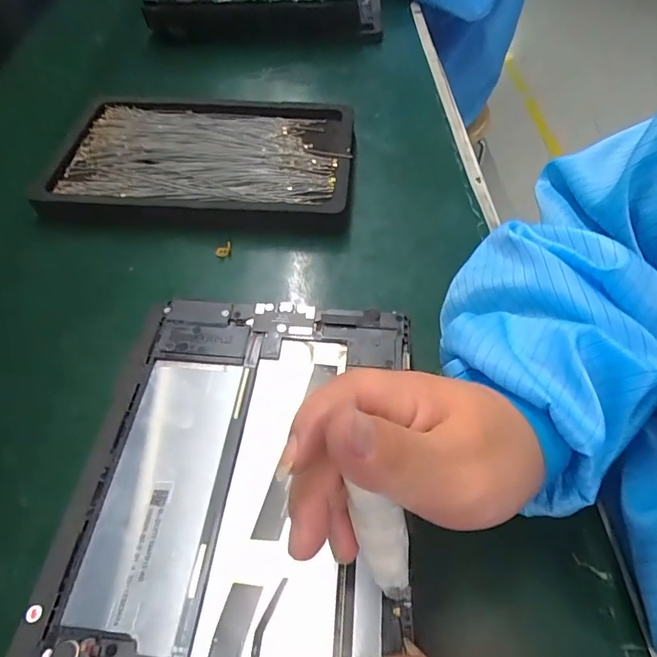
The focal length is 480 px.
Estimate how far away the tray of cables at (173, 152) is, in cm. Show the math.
Endpoints: (55, 158), (352, 158)
Real span ≈ 25.5 cm
Span in pixels = 352 - 55 = 297 px
Depth = focal length * real span / span in pixels = 480 * 25.5 / 297 = 41.2 cm
